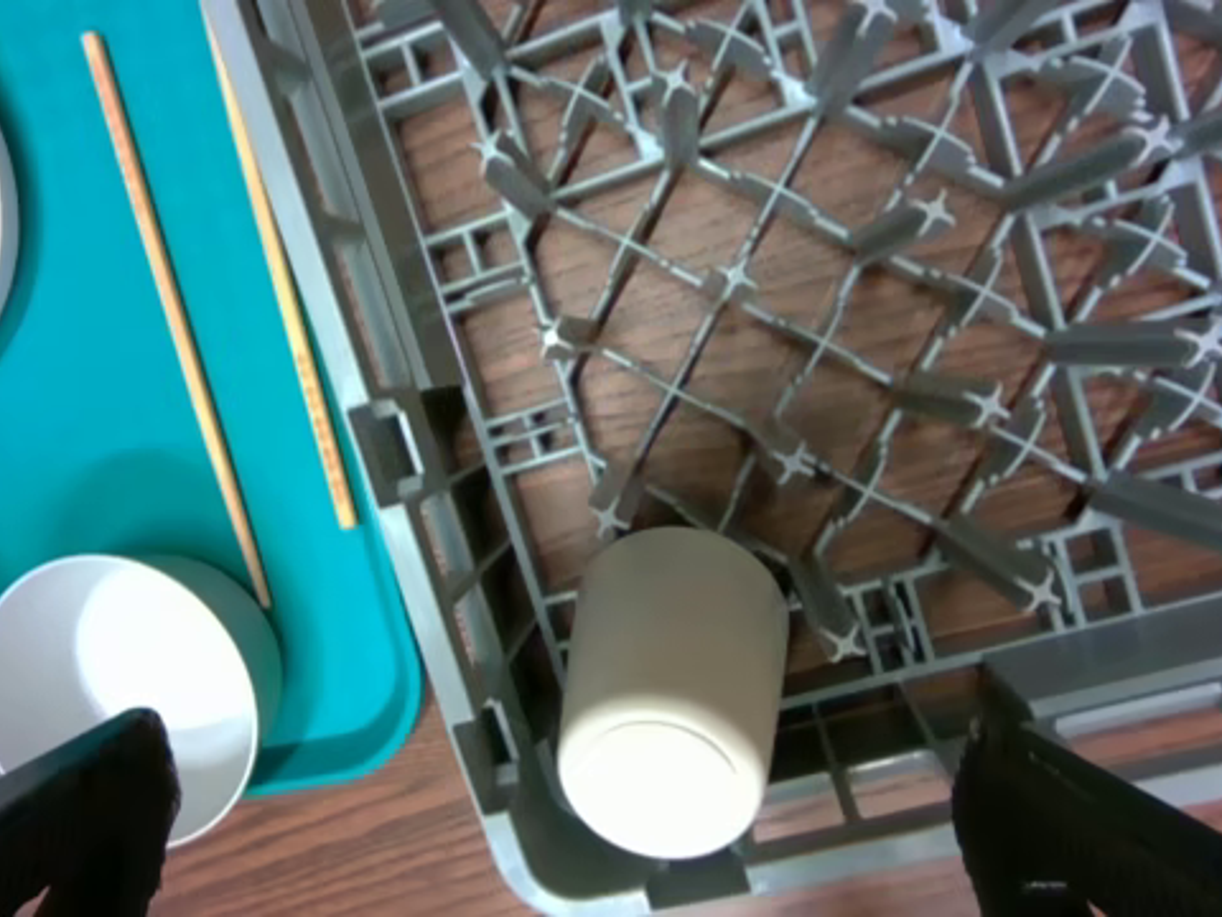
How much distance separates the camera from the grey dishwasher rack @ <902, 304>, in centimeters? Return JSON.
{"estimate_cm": 29.4}
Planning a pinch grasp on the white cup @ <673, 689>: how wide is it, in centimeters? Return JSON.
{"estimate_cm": 6.2}
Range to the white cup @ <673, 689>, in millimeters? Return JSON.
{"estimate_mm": 217}
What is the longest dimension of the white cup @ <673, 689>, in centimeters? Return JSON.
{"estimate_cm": 10.0}
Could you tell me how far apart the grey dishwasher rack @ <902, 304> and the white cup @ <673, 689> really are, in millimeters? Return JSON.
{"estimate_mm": 167}
